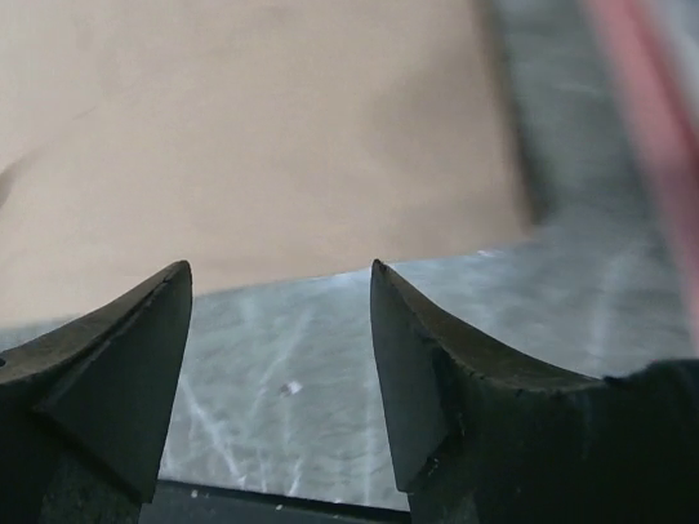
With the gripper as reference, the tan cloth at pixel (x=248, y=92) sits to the left.
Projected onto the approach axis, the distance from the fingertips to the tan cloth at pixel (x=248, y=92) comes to 11.5 centimeters.
